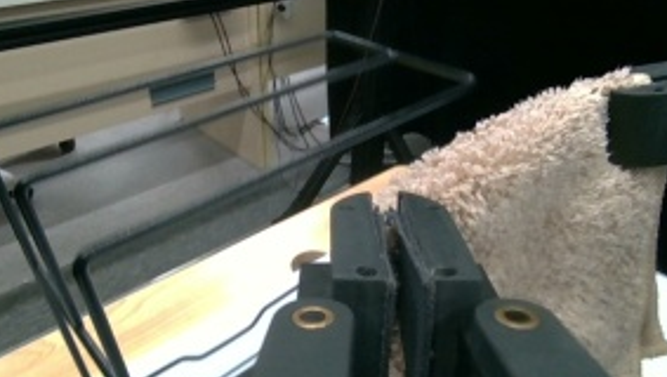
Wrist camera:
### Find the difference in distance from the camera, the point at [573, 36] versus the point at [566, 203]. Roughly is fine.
110cm.

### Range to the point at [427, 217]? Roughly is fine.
10cm.

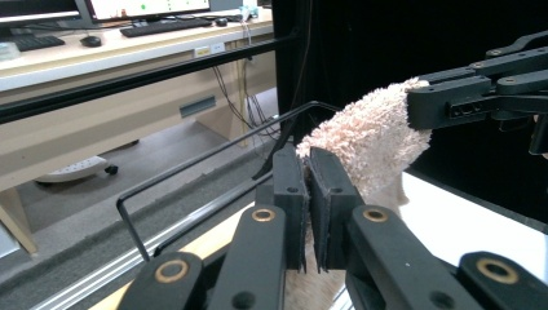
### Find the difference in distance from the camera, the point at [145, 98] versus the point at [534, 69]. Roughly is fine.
112cm.

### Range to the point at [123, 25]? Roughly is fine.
145cm.

